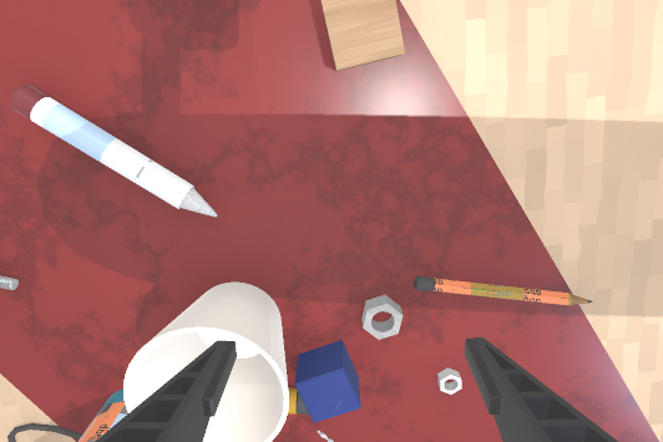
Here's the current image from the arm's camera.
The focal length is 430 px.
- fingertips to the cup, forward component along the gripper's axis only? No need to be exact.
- Approximately 15 cm.
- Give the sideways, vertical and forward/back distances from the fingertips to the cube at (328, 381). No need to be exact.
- Travel 1 cm to the left, 13 cm down and 14 cm forward.
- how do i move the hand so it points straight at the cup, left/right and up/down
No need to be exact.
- Adjust 7 cm to the left and 13 cm down.
